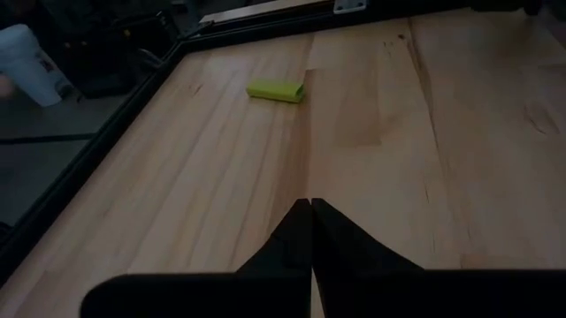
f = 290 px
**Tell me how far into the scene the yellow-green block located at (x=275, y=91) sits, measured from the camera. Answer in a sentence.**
That's 13.8 in.

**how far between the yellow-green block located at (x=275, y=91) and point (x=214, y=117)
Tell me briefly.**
3.4 in

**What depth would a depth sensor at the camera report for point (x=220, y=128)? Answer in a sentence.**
Its depth is about 13.8 in.

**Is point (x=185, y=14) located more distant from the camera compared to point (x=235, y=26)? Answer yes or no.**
yes

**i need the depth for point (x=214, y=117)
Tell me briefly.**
Around 14.5 in.

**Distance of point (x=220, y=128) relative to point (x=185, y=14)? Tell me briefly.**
About 132.8 in, straight-line.

